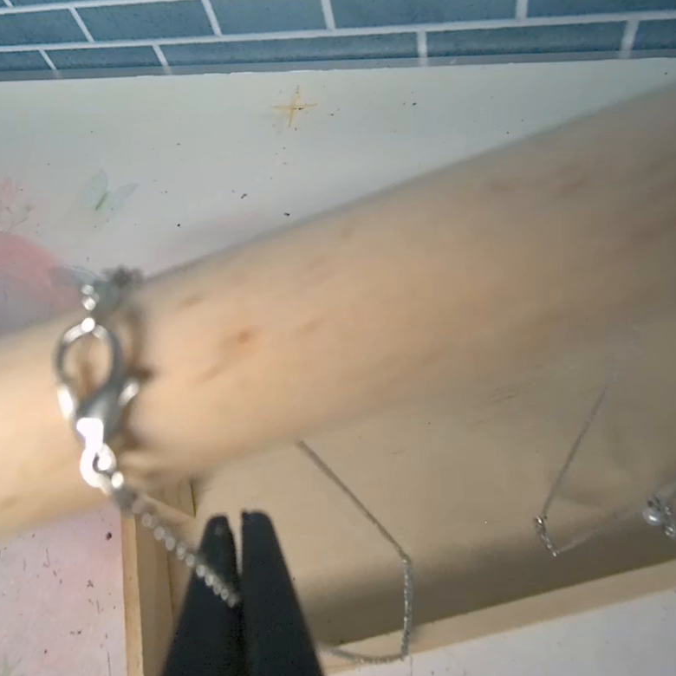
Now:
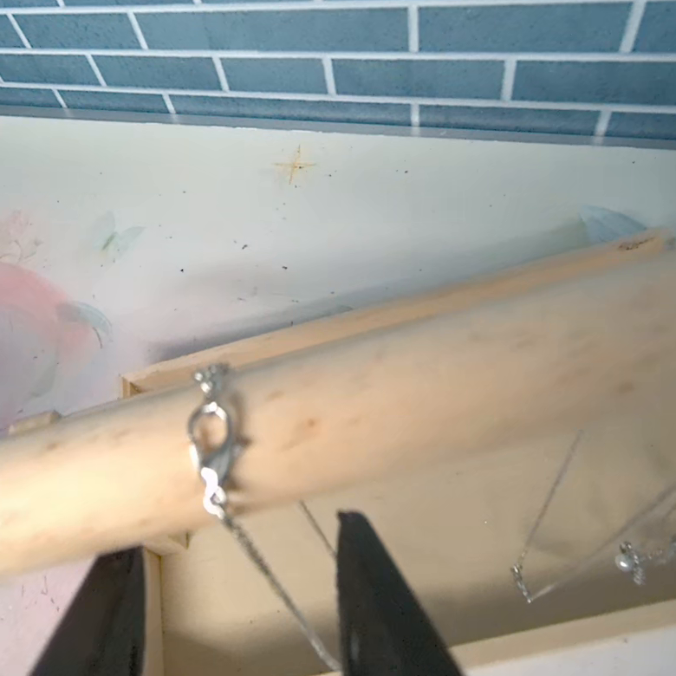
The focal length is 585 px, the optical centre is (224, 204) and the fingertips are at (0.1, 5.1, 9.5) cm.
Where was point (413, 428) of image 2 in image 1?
[404, 332]
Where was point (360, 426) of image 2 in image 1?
[319, 335]
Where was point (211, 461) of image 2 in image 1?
[91, 407]
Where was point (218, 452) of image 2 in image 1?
[100, 393]
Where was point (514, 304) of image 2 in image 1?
[553, 135]
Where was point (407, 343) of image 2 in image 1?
[390, 207]
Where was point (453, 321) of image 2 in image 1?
[460, 169]
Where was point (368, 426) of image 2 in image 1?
[332, 334]
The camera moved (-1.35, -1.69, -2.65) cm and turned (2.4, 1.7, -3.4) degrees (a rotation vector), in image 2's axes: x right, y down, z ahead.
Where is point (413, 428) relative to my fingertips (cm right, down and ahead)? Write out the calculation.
Match in image 1: (404, 332)
Lens distortion: small, but non-square pixels can throw off triangulation
Depth ≈ 7.6 cm
Right of the camera ≈ 2.4 cm
Down from the camera ≈ 2.7 cm
Offset = (right, down, depth) - fingertips = (2.4, 2.7, 7.6) - (0.1, 5.1, 9.5) = (2.3, -2.4, -1.9) cm
Between the fingers? no
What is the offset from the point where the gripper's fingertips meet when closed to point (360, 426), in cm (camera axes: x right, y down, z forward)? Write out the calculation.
Match in image 1: (319, 335)
Lens distortion: small, but non-square pixels can throw off triangulation
Depth ≈ 7.6 cm
Right of the camera ≈ 1.8 cm
Down from the camera ≈ 2.7 cm
Offset = (right, down, depth) - fingertips = (1.8, 2.7, 7.6) - (0.1, 5.1, 9.5) = (1.7, -2.4, -1.9) cm
Between the fingers? no
